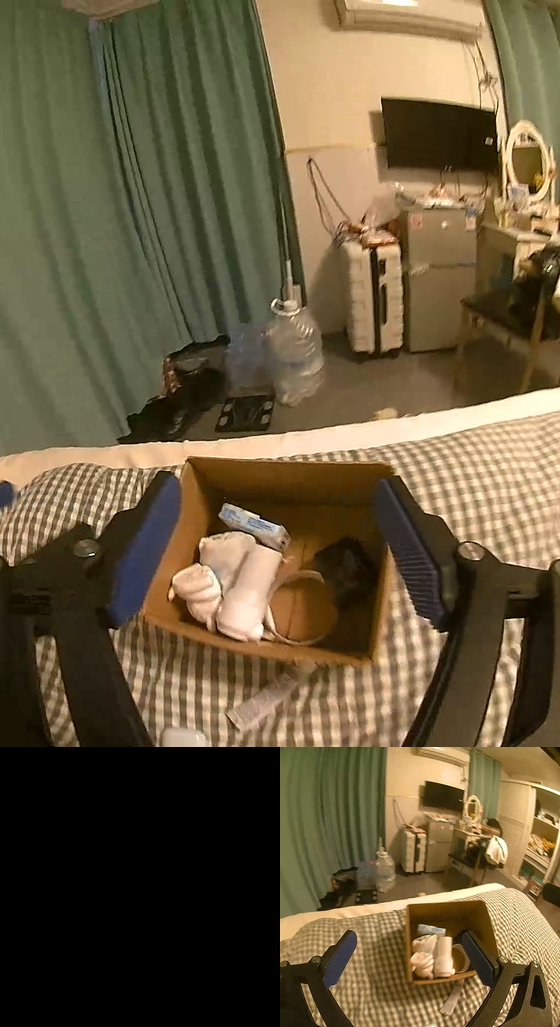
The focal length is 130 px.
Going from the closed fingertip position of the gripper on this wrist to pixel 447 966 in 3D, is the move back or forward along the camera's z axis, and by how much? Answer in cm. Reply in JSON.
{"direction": "forward", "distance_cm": 13.1}

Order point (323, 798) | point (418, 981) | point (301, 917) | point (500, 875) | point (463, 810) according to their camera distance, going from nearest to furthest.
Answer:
point (418, 981) < point (301, 917) < point (323, 798) < point (463, 810) < point (500, 875)

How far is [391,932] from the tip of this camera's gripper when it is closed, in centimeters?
28.3

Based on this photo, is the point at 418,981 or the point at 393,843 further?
the point at 393,843

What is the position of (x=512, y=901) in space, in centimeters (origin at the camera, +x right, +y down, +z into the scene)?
(50.0, 7.1, 57.8)

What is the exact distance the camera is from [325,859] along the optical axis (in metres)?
1.51

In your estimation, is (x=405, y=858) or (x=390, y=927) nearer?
(x=390, y=927)

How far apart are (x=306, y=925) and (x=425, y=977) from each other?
42.0 centimetres

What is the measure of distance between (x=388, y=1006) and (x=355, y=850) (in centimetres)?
209.4

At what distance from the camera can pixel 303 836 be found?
85.2cm

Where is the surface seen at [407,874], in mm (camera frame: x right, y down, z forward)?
(-195, -200, 2021)

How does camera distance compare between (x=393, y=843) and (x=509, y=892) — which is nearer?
(x=509, y=892)

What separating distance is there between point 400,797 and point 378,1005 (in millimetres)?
2192

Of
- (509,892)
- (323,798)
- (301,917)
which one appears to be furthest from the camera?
(323,798)

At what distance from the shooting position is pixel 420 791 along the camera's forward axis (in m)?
1.68

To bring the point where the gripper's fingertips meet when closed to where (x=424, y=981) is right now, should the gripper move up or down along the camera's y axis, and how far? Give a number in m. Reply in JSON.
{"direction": "down", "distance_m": 0.143}

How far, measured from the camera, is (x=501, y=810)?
2.09 m

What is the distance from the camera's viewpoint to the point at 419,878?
6.412 feet

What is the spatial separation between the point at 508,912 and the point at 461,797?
2.18 meters

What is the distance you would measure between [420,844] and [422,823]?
389 mm

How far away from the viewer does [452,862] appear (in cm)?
242.4

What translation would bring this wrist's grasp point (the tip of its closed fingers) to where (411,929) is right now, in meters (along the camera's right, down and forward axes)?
(-0.014, 0.083, 0.252)

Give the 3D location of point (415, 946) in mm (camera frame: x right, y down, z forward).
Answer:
(-9, 147, 306)

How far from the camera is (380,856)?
1.49 metres

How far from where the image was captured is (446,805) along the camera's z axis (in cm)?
188.0

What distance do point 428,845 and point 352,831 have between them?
1147mm

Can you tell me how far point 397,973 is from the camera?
0.971 ft
